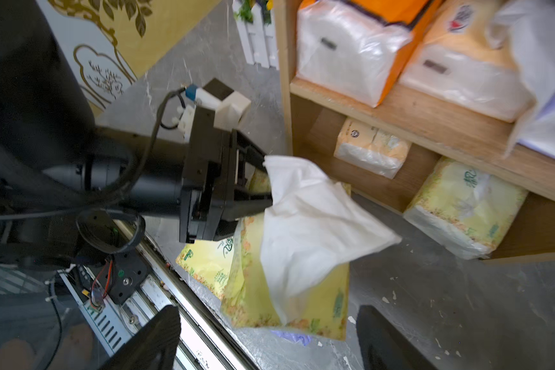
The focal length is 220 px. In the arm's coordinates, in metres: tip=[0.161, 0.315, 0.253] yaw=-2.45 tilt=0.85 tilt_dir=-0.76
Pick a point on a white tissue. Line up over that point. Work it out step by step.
White tissue: at (321, 231)
Spot straight below the gripper: (274, 309)
Error right in the picture ≈ 0.028 m
Error up in the picture ≈ 0.039 m
Picture right, in the arm's axes = (cos(yaw), sin(yaw)) = (cos(-2.45), sin(-2.45)) = (-0.770, -0.638)
Picture up, in the arm's axes = (-sin(yaw), cos(yaw)) = (0.638, -0.770)
Move = error right × picture right + error up × picture up = 0.028 × (-0.770, -0.638) + 0.039 × (0.638, -0.770) = (0.003, -0.048) m
New position = tip + move = (0.161, 0.315) + (0.003, -0.048) = (0.164, 0.267) m
Distance to move = √(0.003² + (-0.048)²) = 0.048 m
Lined up before moving (within 0.02 m)? 0.048 ≥ 0.02, so no
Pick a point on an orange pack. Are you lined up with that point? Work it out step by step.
Orange pack: at (407, 13)
Spot straight below the gripper: (274, 309)
Error right in the picture ≈ 0.095 m
Error up in the picture ≈ 0.172 m
Picture right, in the arm's axes = (cos(yaw), sin(yaw)) = (cos(-2.45), sin(-2.45)) = (-0.770, -0.638)
Picture up, in the arm's axes = (-sin(yaw), cos(yaw)) = (0.638, -0.770)
Move = error right × picture right + error up × picture up = 0.095 × (-0.770, -0.638) + 0.172 × (0.638, -0.770) = (0.037, -0.193) m
New position = tip + move = (0.161, 0.315) + (0.037, -0.193) = (0.198, 0.122) m
Distance to move = √(0.037² + (-0.193)²) = 0.197 m
Lined up (within 0.02 m)? 0.197 ≥ 0.02, so no
